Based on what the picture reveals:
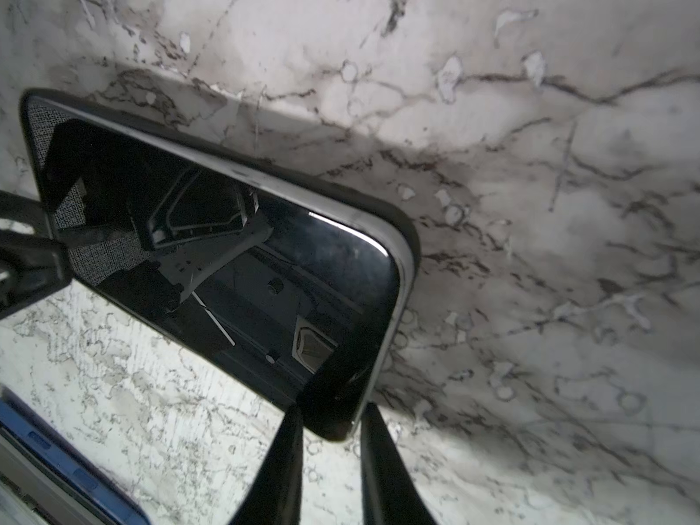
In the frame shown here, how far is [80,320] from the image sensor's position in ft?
0.482

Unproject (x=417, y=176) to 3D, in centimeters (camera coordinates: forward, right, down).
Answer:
(8.3, 1.9, -2.3)

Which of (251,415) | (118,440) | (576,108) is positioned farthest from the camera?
(118,440)

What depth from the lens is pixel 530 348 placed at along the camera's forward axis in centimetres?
8.6

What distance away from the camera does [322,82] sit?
84 mm

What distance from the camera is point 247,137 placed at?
95 mm

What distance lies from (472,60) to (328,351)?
0.084m

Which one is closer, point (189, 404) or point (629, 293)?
point (629, 293)

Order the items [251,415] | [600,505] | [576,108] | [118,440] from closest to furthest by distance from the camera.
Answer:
[576,108], [600,505], [251,415], [118,440]

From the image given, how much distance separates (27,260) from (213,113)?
0.073 m

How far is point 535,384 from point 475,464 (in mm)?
33

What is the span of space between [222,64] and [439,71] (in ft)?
0.222

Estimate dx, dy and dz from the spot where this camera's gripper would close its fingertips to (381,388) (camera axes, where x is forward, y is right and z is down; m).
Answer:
(0.008, 0.017, -0.007)

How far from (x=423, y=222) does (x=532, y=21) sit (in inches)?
1.93

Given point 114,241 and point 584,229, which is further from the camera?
point 114,241

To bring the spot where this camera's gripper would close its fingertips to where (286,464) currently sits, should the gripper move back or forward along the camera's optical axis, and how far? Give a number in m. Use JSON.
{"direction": "back", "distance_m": 0.027}

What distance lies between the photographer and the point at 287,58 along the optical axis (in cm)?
8.5

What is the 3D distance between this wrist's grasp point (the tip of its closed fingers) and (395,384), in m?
0.024

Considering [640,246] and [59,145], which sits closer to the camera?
[640,246]

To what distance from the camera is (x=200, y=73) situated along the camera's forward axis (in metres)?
0.094

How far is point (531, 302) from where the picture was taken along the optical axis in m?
0.083

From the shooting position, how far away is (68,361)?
0.523 feet

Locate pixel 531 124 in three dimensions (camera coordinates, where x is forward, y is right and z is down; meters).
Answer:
(0.073, 0.044, -0.032)

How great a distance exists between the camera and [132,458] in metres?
0.162

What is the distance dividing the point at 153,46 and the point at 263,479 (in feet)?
0.427

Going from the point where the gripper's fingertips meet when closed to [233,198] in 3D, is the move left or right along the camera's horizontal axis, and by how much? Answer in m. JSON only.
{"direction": "left", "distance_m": 0.031}

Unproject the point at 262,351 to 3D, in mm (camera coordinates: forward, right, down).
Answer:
(102, -31, 29)
